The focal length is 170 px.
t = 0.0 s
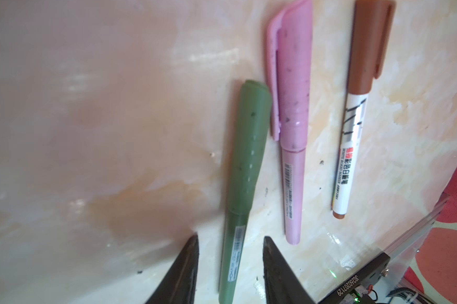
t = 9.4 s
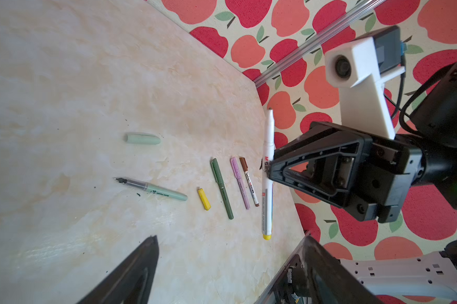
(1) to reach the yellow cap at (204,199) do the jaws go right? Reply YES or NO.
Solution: NO
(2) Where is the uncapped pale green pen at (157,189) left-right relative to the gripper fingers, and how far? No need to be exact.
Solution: left: 0.12 metres
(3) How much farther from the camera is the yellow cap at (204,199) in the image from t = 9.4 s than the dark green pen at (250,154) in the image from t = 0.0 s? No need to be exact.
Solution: 0.28 metres
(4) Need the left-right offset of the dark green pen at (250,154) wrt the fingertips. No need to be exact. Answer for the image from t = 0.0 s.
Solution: right: 0.01 metres
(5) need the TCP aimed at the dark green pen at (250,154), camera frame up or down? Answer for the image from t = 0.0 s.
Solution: up
